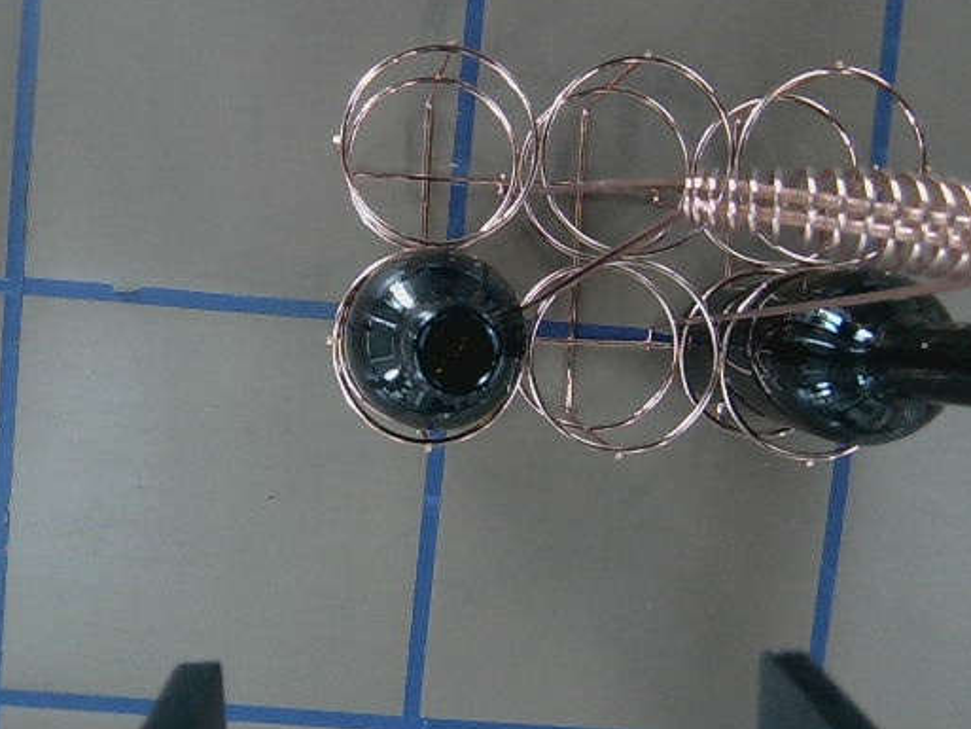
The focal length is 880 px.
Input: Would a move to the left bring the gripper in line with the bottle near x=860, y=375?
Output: no
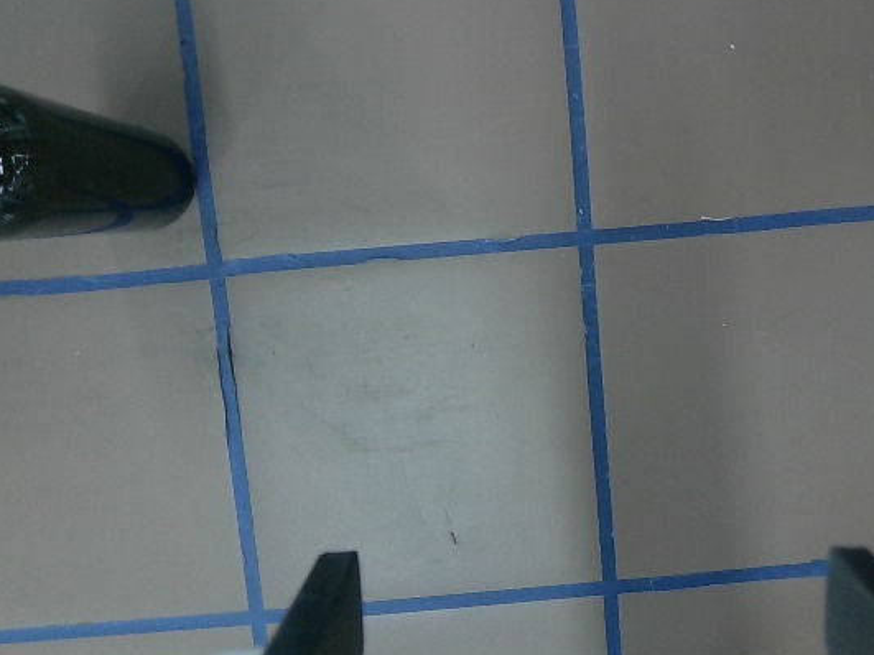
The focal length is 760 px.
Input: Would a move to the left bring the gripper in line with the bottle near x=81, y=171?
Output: yes
